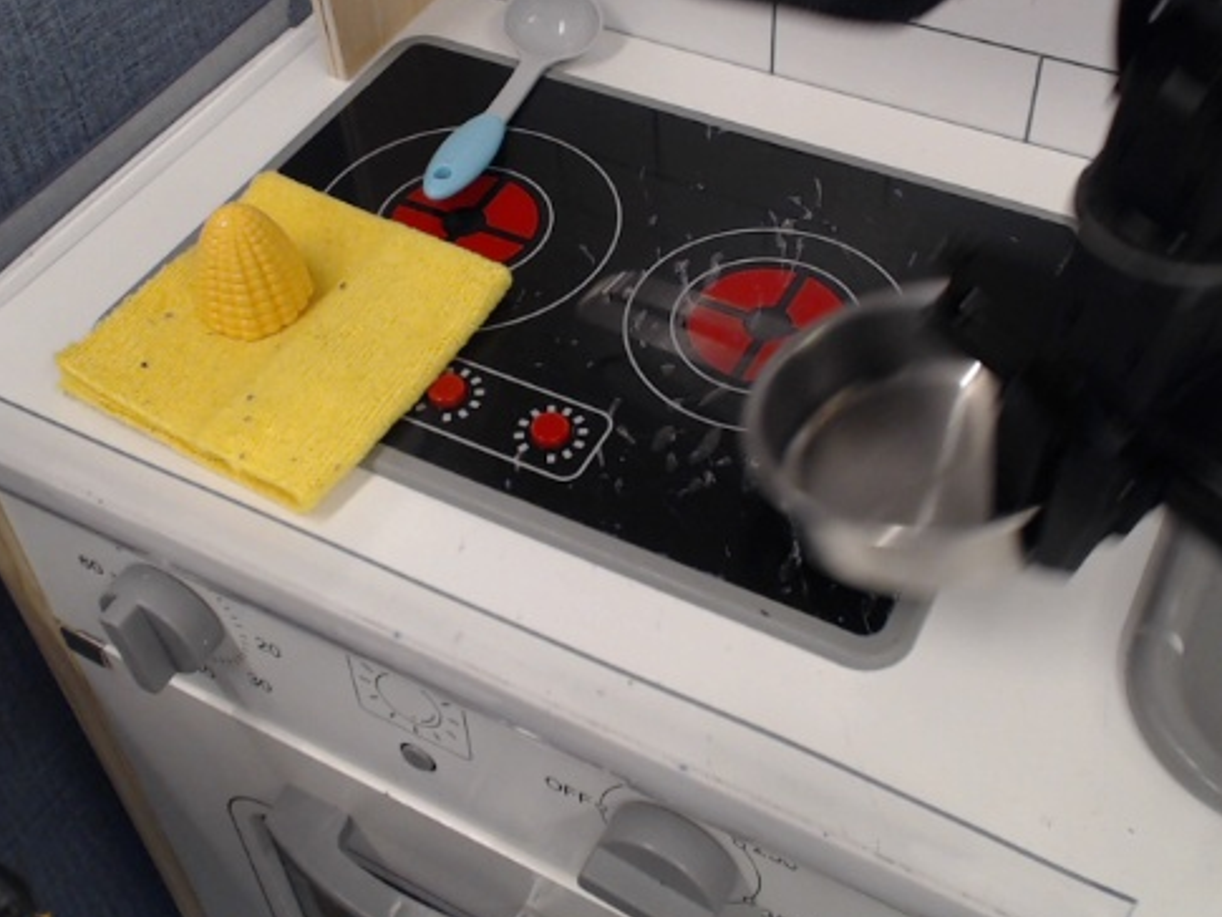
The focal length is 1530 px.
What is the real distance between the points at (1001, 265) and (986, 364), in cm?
2.7
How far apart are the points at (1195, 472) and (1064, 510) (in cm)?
3.3
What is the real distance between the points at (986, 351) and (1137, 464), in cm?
5.0
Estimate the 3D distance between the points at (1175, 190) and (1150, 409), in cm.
5.9
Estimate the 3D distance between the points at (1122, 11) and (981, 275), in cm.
8.5
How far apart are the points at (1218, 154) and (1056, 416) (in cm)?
9.3
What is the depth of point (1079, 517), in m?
0.36
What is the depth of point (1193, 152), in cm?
29.0
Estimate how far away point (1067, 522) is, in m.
0.37
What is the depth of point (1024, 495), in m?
0.38
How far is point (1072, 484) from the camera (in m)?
0.36
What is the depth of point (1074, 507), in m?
0.36
